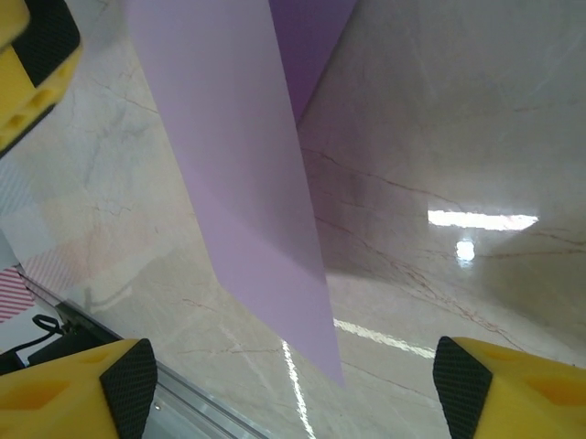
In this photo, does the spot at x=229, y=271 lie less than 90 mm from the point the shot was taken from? No
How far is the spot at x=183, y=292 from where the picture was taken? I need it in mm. 227 mm
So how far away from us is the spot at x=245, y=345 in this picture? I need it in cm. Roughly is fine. 20 cm
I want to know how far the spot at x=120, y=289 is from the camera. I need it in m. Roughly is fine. 0.30 m
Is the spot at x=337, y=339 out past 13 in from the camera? No
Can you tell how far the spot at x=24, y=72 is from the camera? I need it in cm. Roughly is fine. 11 cm
